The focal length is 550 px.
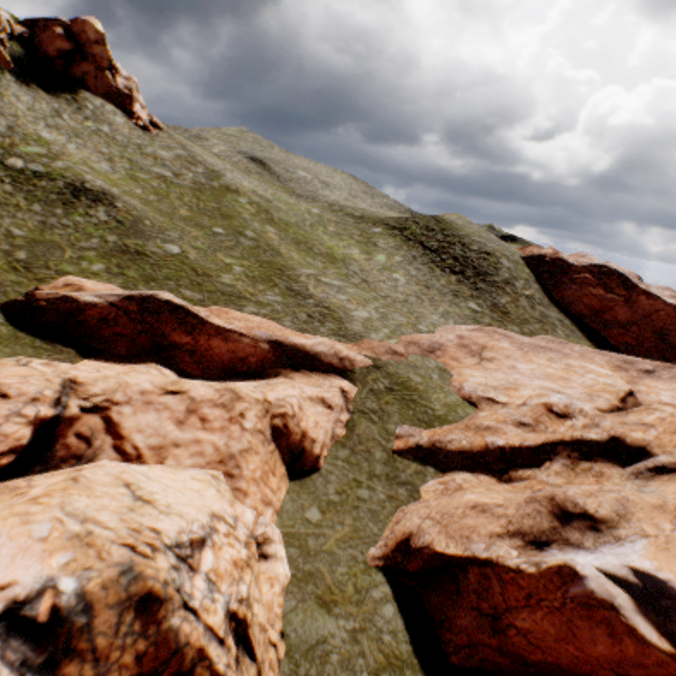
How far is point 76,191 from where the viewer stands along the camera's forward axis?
39796 millimetres

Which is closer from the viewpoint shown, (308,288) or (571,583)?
(571,583)

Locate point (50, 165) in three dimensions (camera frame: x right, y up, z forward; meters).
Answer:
(-20.69, 12.65, 41.13)

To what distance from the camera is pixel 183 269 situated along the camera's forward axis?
3742cm

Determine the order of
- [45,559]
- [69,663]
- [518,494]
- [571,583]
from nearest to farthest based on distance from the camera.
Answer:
[69,663], [45,559], [571,583], [518,494]

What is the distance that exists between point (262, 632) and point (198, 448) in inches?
298

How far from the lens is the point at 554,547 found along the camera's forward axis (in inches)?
778

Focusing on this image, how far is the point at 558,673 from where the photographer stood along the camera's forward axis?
1894 centimetres

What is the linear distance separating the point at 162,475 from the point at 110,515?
12.1 feet

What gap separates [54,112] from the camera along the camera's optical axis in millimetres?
50440

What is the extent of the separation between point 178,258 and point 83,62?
3190 centimetres

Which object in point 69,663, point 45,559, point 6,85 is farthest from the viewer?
point 6,85

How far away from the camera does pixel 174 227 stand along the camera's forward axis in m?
42.0

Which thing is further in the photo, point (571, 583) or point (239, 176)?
point (239, 176)

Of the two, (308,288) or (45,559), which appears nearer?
(45,559)

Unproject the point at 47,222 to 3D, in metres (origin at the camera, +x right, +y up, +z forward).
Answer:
(-18.36, 7.49, 36.38)

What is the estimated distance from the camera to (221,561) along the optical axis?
1603cm

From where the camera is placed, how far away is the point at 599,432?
28181 mm

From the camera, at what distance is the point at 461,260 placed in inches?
2196

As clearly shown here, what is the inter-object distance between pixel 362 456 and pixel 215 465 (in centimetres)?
795

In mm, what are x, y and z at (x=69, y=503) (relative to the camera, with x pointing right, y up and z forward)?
(-6736, -4131, 15010)

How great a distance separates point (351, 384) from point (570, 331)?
3197cm

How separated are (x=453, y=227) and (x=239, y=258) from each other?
30188 mm
